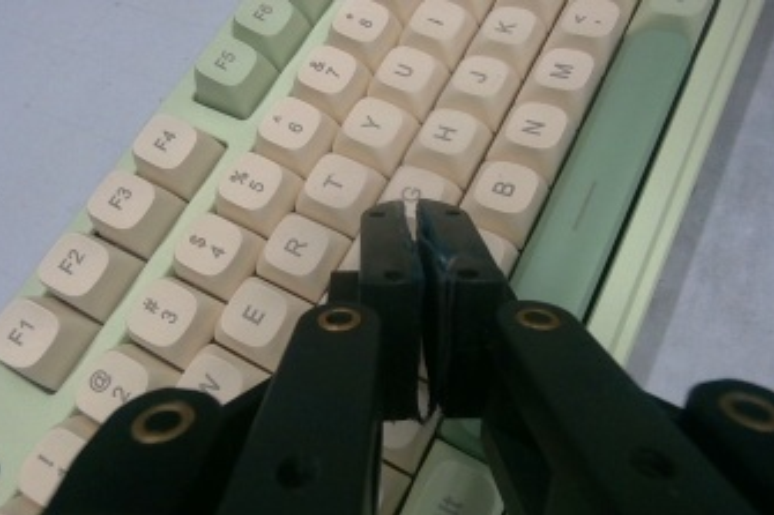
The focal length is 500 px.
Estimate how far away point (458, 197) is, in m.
0.122
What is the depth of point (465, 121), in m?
0.125
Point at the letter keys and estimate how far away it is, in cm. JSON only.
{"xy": [340, 192], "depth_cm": 12.2}
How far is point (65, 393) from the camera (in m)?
0.117
